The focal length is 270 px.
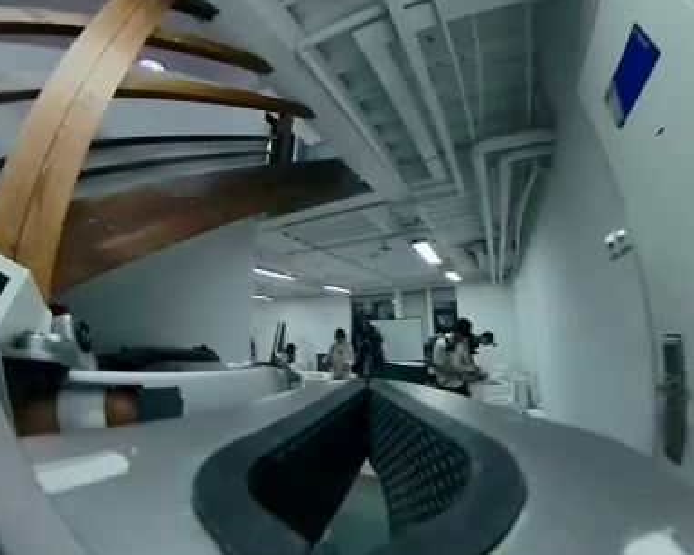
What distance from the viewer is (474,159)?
1.441m

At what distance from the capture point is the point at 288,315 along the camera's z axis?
548.6 centimetres

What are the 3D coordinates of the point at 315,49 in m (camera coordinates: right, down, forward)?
(-0.168, -1.058, 1.020)

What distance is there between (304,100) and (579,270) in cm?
176.1

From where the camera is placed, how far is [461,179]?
171.7 cm

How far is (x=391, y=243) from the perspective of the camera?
3411mm

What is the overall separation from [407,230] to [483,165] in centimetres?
192.5

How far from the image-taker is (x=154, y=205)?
0.672 m

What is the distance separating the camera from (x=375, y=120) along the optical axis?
5.229 feet

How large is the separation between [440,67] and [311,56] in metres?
0.701

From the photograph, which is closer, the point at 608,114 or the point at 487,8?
the point at 608,114

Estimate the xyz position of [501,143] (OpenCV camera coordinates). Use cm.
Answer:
(85.7, -73.4, 125.8)

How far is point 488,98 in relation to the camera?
1.299 m

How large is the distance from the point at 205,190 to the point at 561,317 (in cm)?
241.6

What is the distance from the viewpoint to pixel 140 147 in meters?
1.559

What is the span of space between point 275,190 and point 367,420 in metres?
1.133

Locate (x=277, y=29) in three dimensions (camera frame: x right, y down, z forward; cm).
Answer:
(-29.5, -95.8, 80.6)

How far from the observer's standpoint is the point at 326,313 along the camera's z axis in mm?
5353

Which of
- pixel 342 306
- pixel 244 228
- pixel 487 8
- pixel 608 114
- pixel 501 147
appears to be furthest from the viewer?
pixel 342 306

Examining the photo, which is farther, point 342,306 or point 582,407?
point 342,306

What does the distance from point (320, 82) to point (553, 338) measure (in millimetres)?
2717

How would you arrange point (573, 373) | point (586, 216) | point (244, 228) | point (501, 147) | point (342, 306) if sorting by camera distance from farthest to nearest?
point (342, 306), point (244, 228), point (573, 373), point (501, 147), point (586, 216)

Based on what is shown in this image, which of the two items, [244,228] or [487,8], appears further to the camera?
[244,228]
